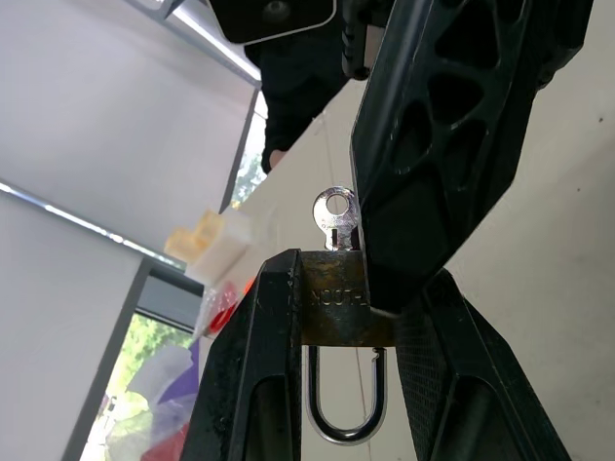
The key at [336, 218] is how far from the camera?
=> 10.7 cm
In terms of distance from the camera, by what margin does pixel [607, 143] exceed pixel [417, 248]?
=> 16.0 cm
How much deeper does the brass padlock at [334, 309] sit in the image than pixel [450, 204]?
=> 2.6 cm
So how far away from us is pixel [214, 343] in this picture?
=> 6.6 cm
